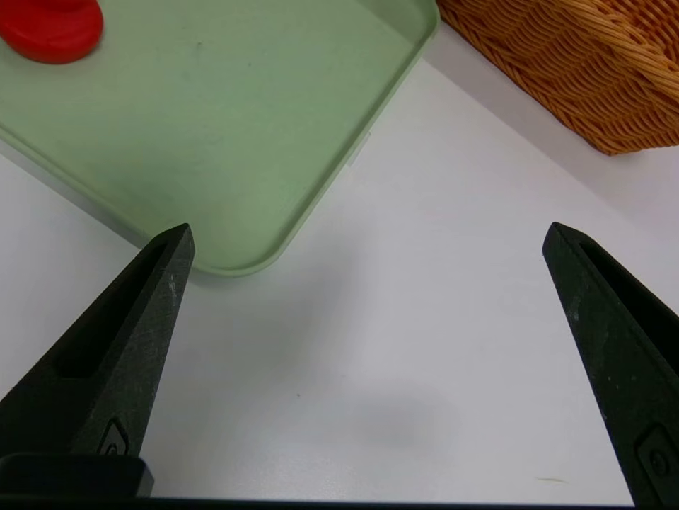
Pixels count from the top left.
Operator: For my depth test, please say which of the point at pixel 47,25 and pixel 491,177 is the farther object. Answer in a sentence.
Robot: Between the point at pixel 47,25 and pixel 491,177, the object deeper in the scene is pixel 491,177.
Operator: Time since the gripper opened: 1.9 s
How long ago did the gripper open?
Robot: 1.9 s
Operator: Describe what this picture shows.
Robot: Two dark gripper fingers reach over a white surface that holds a green tray with a glossy red object on it and a brown woven basket.
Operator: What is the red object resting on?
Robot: The green tray
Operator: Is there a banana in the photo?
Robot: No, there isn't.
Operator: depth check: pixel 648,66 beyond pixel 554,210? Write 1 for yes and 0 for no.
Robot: 0
